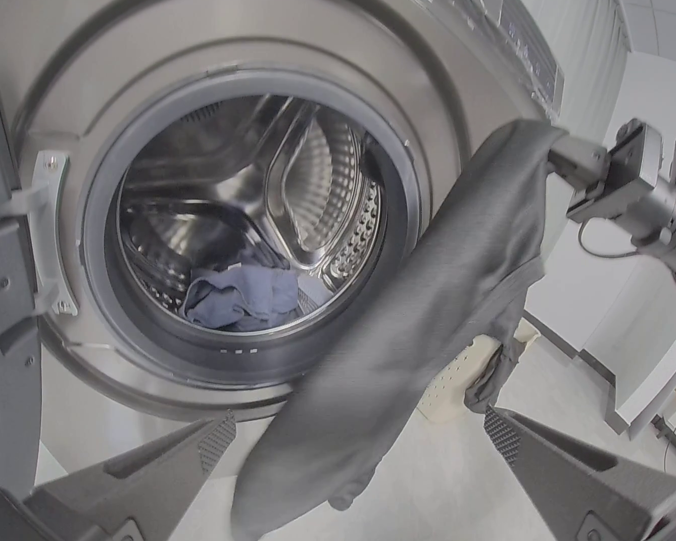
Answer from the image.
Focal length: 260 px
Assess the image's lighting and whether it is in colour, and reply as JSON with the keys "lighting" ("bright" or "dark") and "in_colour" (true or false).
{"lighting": "bright", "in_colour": true}
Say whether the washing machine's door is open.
Yes, the washing machine's door is open.
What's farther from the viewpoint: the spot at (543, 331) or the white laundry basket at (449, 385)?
the spot at (543, 331)
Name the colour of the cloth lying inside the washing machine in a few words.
Muted greyish blue
